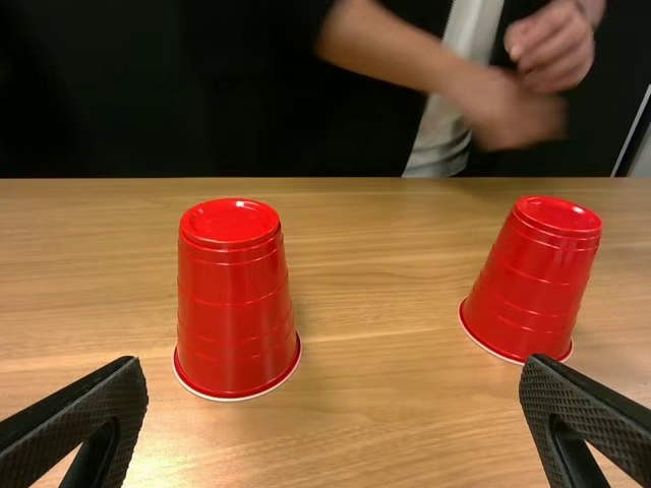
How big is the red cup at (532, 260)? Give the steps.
Real span ~ 13.3 cm
Opposite edges: (507, 359), (549, 197)
Apparent span = sqrt((549 - 507)**2 + (359 - 197)**2) = 167 px
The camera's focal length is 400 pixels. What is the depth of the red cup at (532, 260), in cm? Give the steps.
Distance = focal length * real span / apparent span = 400 * 13.3 / 167 = 31.9 cm
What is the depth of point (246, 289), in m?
0.24
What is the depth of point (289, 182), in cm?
60.4
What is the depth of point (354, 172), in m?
0.68
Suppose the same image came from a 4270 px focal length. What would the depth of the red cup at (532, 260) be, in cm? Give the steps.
Distance = focal length * real span / apparent span = 4270 * 13.3 / 167 = 340.1 cm
